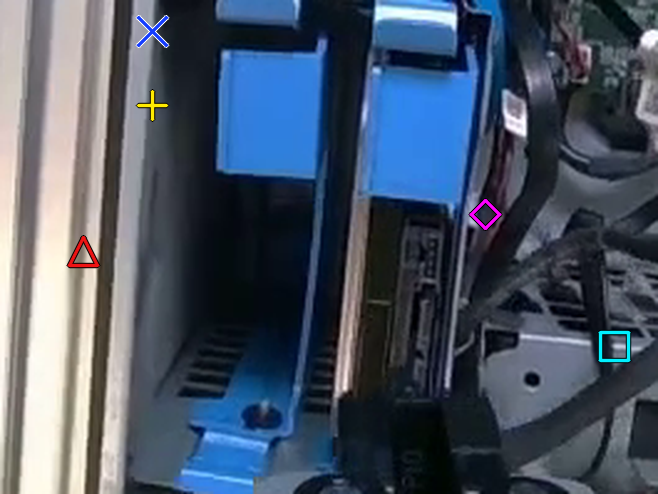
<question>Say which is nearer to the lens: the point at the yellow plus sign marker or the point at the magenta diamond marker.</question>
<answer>the point at the yellow plus sign marker</answer>
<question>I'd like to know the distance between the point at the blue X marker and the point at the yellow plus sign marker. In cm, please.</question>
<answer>1.6 centimetres</answer>
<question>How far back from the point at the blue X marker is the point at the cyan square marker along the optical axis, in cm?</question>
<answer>8.5 centimetres</answer>
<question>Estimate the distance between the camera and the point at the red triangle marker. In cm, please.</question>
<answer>37.7 centimetres</answer>
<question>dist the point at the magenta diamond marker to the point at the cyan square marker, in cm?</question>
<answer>5.1 centimetres</answer>
